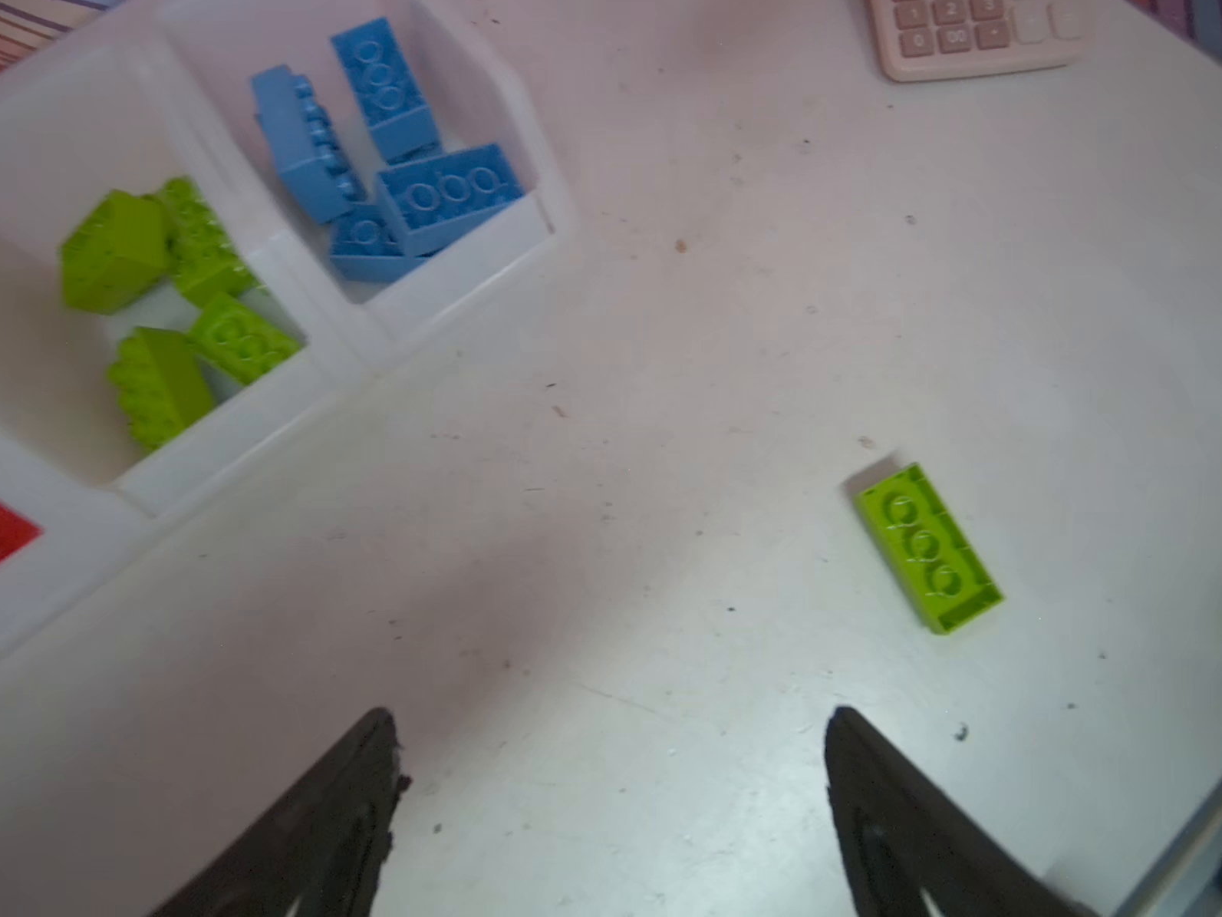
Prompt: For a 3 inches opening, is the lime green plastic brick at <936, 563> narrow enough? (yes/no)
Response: yes

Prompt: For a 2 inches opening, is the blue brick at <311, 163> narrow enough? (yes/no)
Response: yes

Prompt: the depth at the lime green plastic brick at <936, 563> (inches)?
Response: approximately 9.0 inches

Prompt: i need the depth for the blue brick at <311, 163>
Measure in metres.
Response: approximately 0.233 metres

